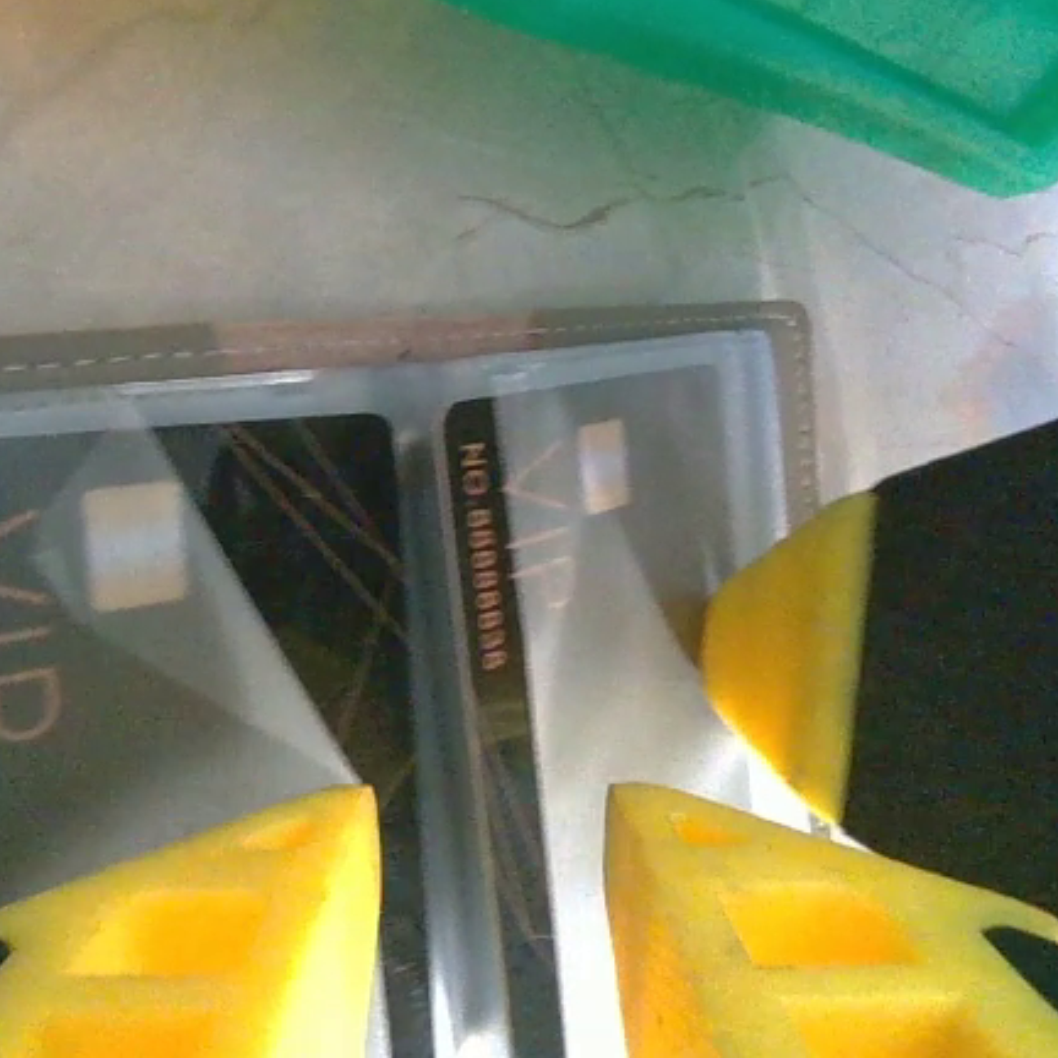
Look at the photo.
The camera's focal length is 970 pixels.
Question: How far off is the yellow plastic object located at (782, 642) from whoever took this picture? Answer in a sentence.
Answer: I'd say 10.9 cm.

